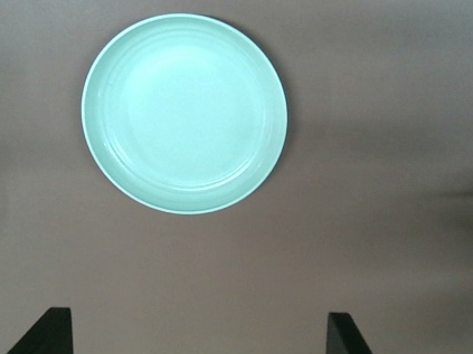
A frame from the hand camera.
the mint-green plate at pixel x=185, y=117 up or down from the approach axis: up
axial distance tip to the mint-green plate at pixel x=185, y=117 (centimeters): 28.5
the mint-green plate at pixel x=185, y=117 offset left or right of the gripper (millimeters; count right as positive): -33
